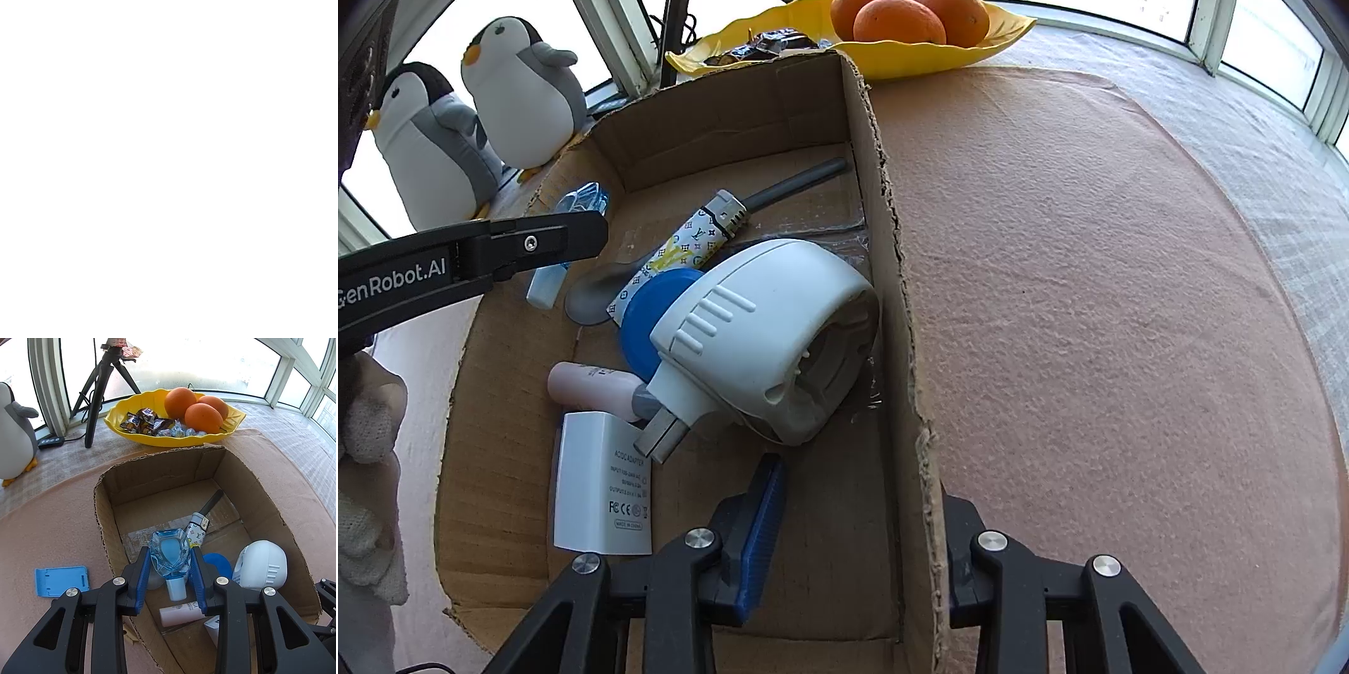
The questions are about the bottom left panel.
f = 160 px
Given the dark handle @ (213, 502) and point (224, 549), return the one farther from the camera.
the dark handle @ (213, 502)
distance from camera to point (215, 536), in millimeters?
187 millimeters
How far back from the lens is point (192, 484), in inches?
8.8 inches
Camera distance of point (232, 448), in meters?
0.291 meters
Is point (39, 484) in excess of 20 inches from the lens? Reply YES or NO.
NO
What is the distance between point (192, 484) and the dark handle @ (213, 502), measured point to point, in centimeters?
4.0 centimeters
